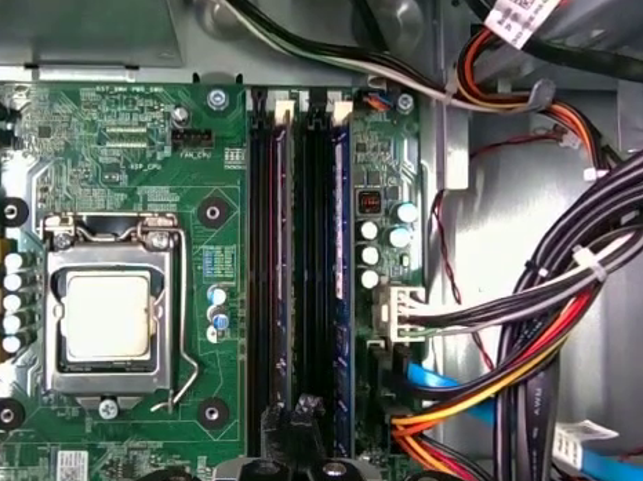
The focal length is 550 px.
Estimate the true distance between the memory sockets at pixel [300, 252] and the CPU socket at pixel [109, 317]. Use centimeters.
7.3 cm.
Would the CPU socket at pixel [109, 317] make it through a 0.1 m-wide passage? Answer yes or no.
Yes.
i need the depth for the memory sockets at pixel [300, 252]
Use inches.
8.0 in.
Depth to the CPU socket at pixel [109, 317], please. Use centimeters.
19.7 cm.
